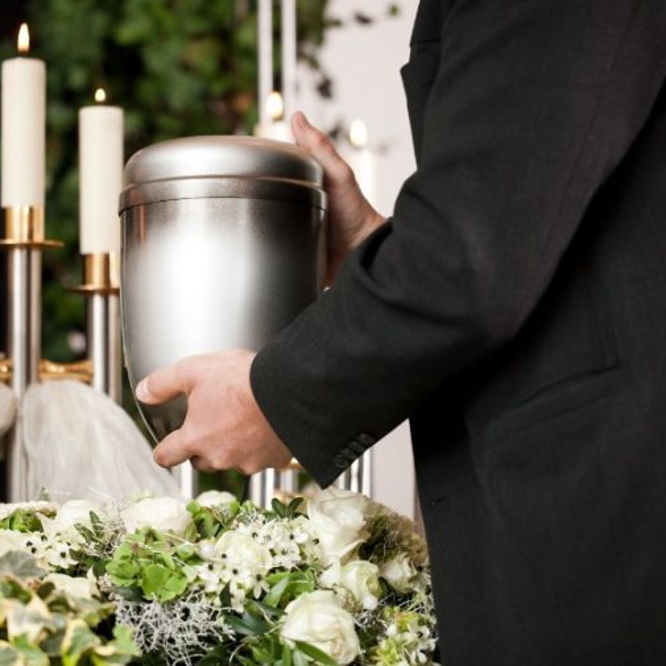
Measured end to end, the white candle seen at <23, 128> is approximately 21 cm.
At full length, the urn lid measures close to 17 cm.
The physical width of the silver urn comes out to 18 cm.
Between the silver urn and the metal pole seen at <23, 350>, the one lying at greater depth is the metal pole.
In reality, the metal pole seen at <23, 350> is 4 cm wide.
